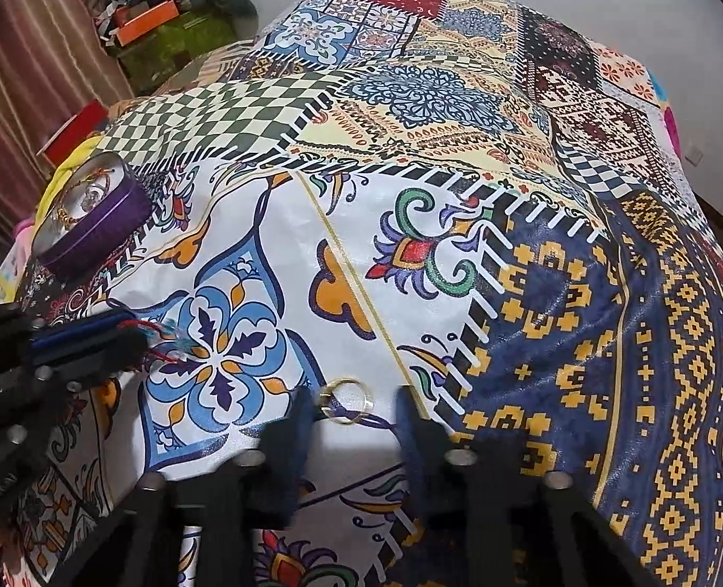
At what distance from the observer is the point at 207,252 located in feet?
0.477

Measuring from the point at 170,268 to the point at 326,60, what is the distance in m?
0.396

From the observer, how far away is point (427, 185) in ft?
0.429

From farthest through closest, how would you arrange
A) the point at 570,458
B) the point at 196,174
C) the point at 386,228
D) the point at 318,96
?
the point at 318,96 > the point at 196,174 > the point at 386,228 > the point at 570,458

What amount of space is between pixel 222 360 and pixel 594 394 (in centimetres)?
14.7

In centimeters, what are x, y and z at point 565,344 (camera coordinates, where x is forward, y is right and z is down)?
(10.3, 7.6, 1.7)

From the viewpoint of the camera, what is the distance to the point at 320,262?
132mm

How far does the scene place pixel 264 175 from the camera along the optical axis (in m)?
0.146

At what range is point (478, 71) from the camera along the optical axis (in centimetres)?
27.1

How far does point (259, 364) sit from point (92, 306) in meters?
0.115

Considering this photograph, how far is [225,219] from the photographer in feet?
0.471

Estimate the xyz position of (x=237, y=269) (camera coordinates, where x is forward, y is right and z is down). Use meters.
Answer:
(0.139, -0.055, -0.011)

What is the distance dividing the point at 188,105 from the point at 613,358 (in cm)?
34.3

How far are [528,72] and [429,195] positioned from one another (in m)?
0.409

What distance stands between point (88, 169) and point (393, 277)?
26.4cm

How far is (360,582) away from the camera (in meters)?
0.075

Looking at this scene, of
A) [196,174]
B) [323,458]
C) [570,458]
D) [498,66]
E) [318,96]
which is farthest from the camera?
[498,66]

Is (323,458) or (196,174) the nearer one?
(323,458)

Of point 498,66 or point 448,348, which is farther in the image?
point 498,66

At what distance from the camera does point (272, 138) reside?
165mm

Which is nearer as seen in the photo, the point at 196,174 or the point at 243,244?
the point at 243,244

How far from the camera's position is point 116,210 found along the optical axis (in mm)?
156

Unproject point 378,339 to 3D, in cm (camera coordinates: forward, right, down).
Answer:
(12.4, 0.7, 1.8)
